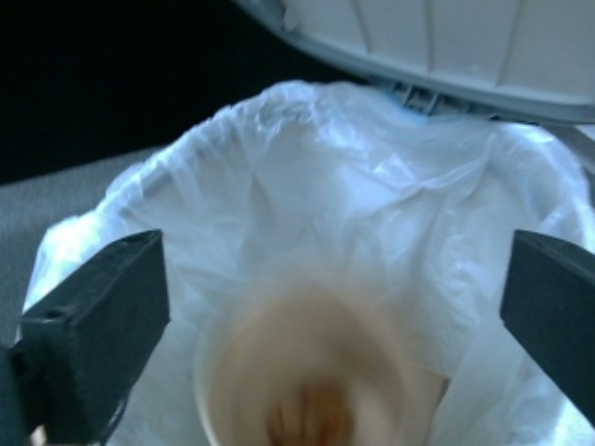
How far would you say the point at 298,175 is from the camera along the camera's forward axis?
25.7 cm

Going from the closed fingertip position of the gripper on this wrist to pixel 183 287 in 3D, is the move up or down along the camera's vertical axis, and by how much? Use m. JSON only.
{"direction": "down", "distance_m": 0.031}

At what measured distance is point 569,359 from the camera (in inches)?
2.94

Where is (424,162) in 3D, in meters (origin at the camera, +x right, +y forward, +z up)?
(0.067, 0.213, 0.032)

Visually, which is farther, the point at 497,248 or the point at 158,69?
the point at 158,69

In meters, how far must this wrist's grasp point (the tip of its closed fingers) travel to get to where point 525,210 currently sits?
0.124

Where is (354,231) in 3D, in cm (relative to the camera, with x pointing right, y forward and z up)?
(3.9, 28.1, -0.6)

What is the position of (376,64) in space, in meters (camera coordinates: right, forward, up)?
(0.042, 0.212, 0.084)

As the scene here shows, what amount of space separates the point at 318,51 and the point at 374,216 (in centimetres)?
10.4

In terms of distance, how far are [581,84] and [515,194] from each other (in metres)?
0.056

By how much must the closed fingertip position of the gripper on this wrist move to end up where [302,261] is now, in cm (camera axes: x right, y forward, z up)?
(-0.6, 20.6, -2.3)

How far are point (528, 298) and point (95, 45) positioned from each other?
111.7 cm

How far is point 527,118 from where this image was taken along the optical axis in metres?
0.187

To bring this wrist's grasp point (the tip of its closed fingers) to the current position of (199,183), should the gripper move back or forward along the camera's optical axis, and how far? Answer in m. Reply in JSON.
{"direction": "forward", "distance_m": 0.104}

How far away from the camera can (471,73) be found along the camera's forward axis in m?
0.184

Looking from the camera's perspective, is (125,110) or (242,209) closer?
(242,209)

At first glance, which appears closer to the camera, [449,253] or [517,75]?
[517,75]

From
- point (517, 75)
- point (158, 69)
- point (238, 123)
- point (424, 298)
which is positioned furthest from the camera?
point (158, 69)

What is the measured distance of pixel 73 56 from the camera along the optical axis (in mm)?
965

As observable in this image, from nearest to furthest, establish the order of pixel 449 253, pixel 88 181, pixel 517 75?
pixel 517 75 < pixel 449 253 < pixel 88 181

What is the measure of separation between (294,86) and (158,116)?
3.436ft

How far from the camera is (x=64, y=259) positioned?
153 mm

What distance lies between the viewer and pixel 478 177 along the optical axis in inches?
8.10

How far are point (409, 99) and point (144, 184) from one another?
0.142m

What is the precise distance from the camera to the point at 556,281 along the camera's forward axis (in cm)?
7.8

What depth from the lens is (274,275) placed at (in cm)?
30.9

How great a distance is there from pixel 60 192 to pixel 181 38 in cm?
82.8
